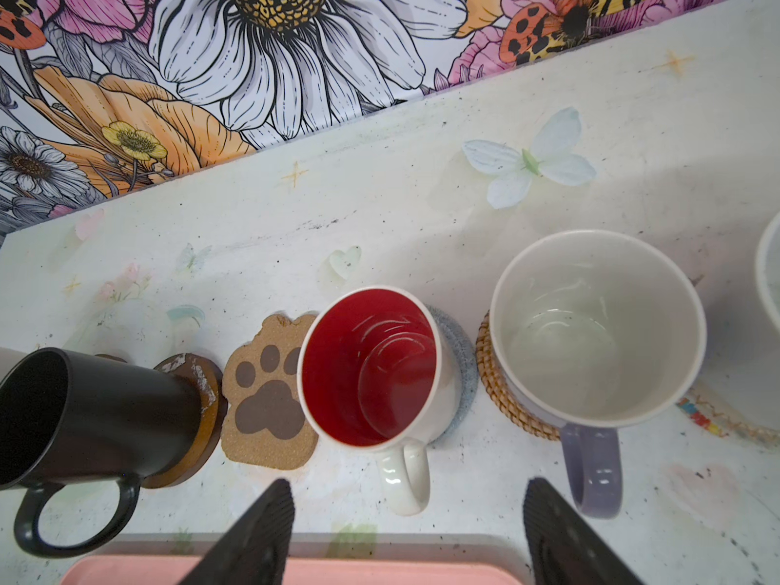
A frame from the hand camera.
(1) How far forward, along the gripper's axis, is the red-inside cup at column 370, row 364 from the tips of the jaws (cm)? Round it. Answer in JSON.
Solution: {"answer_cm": 14}
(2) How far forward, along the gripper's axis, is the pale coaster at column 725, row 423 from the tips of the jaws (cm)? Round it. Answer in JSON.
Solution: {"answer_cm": 8}
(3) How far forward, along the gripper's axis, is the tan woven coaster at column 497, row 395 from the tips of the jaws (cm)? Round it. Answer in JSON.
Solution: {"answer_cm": 12}
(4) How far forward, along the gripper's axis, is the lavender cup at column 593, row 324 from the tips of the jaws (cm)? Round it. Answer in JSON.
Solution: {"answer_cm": 13}
